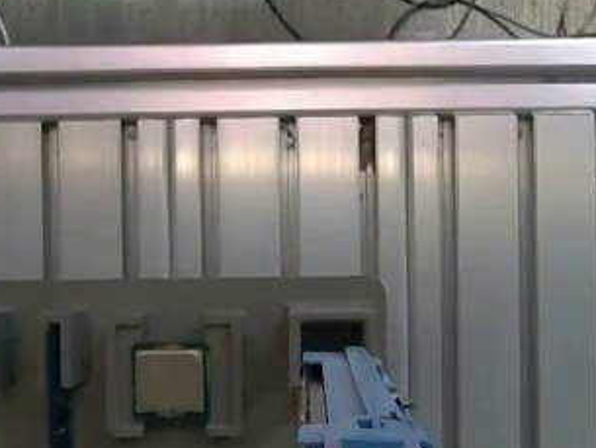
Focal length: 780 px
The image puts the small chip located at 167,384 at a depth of 368 millimeters.
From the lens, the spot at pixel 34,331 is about 379 millimeters away.
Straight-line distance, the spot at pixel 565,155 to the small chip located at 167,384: 228 millimeters.
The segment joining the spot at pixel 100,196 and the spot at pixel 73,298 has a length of 53 millimeters.
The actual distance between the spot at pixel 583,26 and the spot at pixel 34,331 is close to 1110 millimeters.
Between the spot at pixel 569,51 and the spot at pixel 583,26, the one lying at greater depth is the spot at pixel 583,26.
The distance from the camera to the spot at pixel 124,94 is 394 millimeters.
